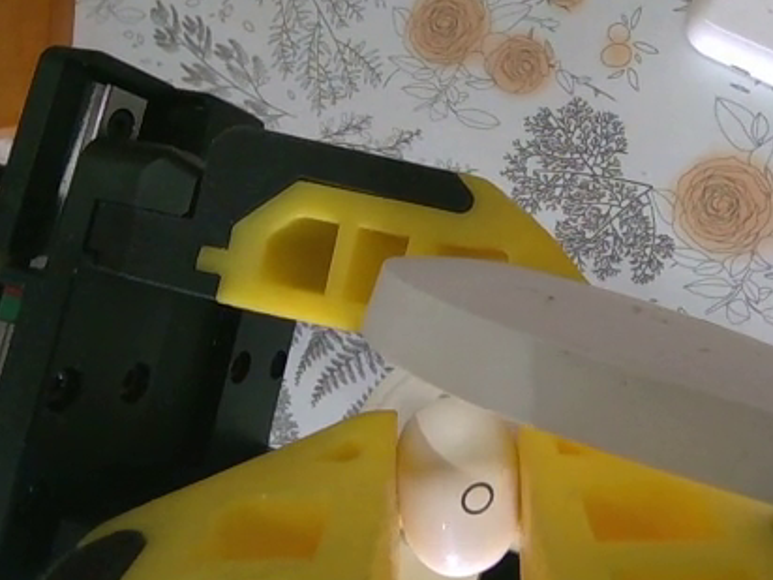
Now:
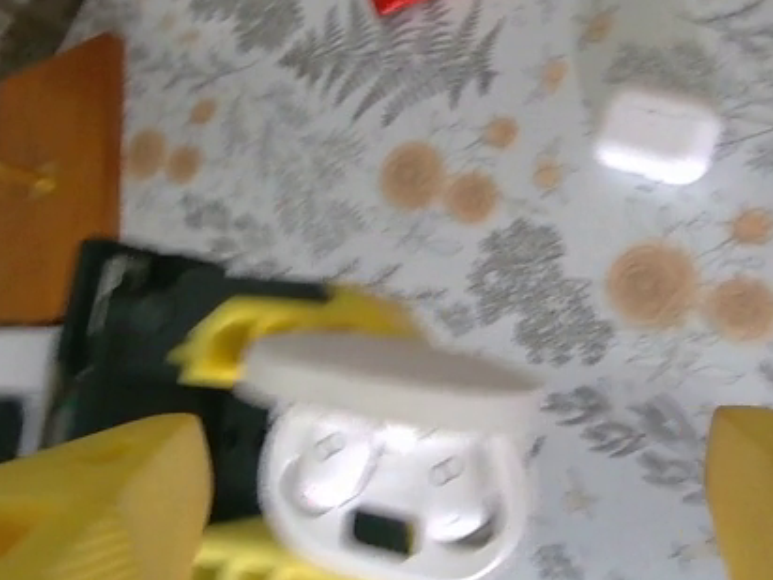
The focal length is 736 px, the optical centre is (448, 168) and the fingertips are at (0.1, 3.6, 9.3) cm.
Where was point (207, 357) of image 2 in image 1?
[259, 267]
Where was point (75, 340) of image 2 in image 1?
[29, 208]
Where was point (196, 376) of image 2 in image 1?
[243, 294]
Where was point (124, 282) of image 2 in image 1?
[116, 124]
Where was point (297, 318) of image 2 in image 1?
[407, 226]
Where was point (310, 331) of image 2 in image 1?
[436, 252]
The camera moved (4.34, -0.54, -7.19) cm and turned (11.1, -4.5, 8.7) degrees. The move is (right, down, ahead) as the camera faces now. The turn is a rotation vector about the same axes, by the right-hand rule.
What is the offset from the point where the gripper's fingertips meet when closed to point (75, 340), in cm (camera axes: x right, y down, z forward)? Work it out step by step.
Match in image 1: (29, 208)
Lens distortion: small
Without the rotation = (29, 208) rotated by (-11.1, 4.5, -8.7) degrees = (110, 409)
Disparity in y = 409 - 340 = 69 px
Pixels from centre = 409 - 168 = 241 px
Depth = (focal length × move down - pixels from centre × move ahead) / disparity = (736 × (-0.54) - 241 × (-7.19)) / 69 = (-397.44 - (-1732.79)) / 69 = 1335.35 / 69 = 19.4 cm
Right of the camera = (x - centre x) × depth / focal length = (75 - 448) × 19.4 / 736 = -9.8 cm
Down from the camera = (y - centre y) × depth / focal length = (340 - 168) × 19.4 / 736 = 4.5 cm
Offset = (right, down, depth) - fingertips = (-9.8, 4.5, 19.4) - (0.1, 3.6, 9.3) = (-9.9, 0.9, 10.1) cm
Between the fingers? no
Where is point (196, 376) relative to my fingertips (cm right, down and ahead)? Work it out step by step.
Match in image 1: (243, 294)
Lens distortion: small
Without the rotation = (243, 294) rotated by (-11.1, 4.5, -8.7) degrees = (327, 471)
Disparity in x = 327 - 196 = 131 px
Pixels from centre = 327 - 448 = -121 px
Depth = (focal length × move right - pixels from centre × move ahead) / disparity = (736 × 4.34 - (-121) × (-7.19)) / 131 = (3194.24 - 869.99) / 131 = 2324.25 / 131 = 17.7 cm
Right of the camera = (x - centre x) × depth / focal length = (196 - 448) × 17.7 / 736 = -6.1 cm
Down from the camera = (y - centre y) × depth / focal length = (376 - 168) × 17.7 / 736 = 5.0 cm
Offset = (right, down, depth) - fingertips = (-6.1, 5.0, 17.7) - (0.1, 3.6, 9.3) = (-6.2, 1.4, 8.4) cm
Between the fingers? no
